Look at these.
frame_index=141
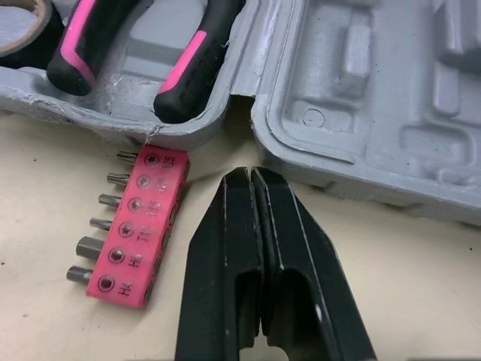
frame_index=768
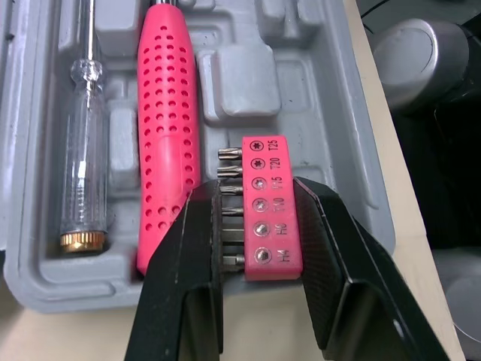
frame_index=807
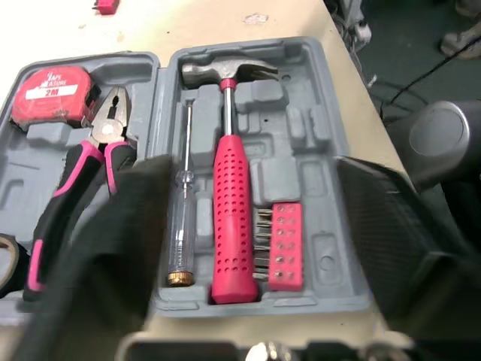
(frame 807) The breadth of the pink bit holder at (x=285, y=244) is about 17 mm.
